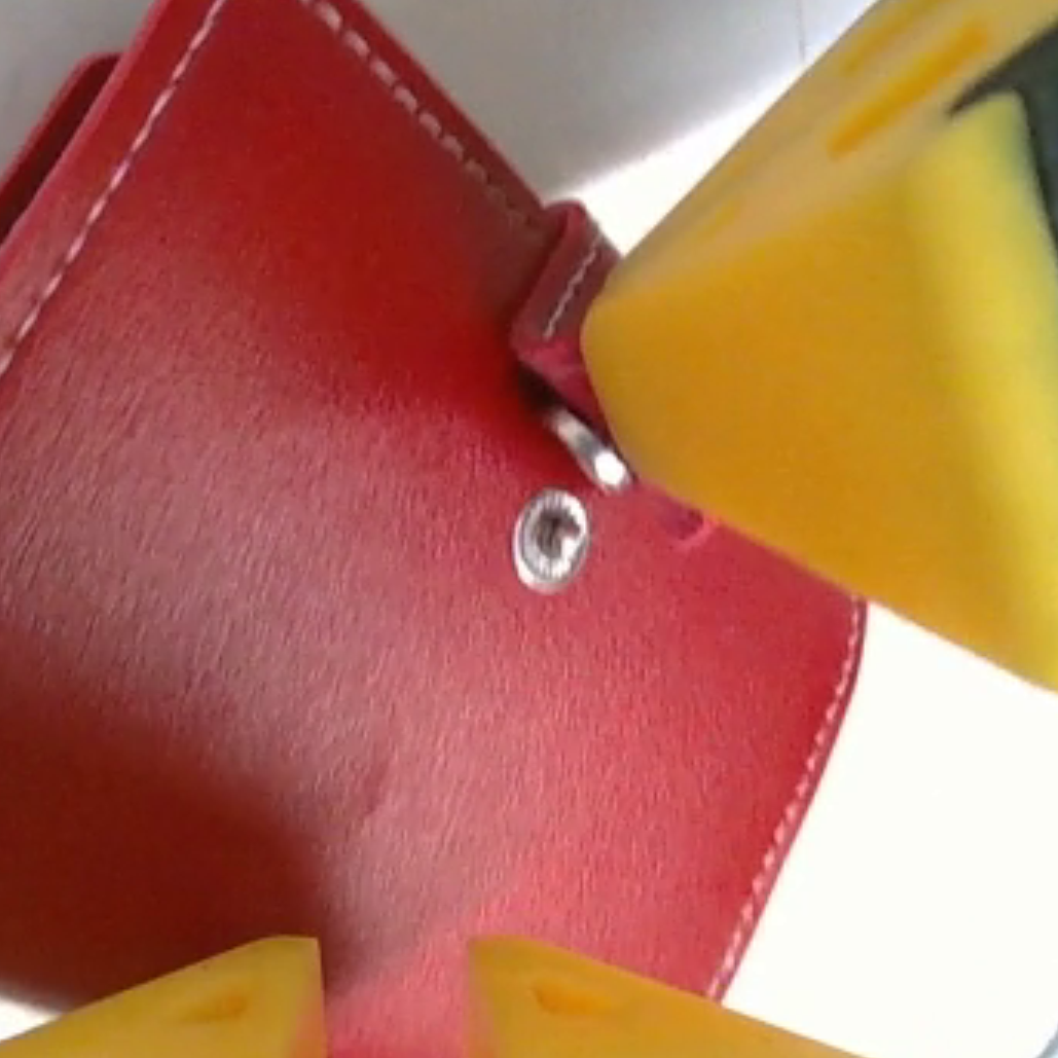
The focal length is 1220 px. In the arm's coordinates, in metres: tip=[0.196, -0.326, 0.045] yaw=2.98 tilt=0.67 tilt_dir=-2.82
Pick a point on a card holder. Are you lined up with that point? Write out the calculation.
Card holder: at (248, 519)
Spot straight below the gripper: (340, 958)
Error right in the picture ≈ -0.007 m
Error up in the picture ≈ 0.036 m
Picture right, in the arm's axes = (cos(yaw), sin(yaw)) = (cos(2.98), sin(2.98)) = (-0.987, 0.161)
Picture up, in the arm's axes = (-sin(yaw), cos(yaw)) = (-0.161, -0.987)
Move = error right × picture right + error up × picture up = -0.007 × (-0.987, 0.161) + 0.036 × (-0.161, -0.987) = (0.001, -0.037) m
Goal = tip + move = (0.196, -0.326) + (0.001, -0.037) = (0.197, -0.363) m
Length of the move = √(0.001² + (-0.037)²) = 0.037 m
Lined up (within 0.02 m)? 0.037 ≥ 0.02, so no
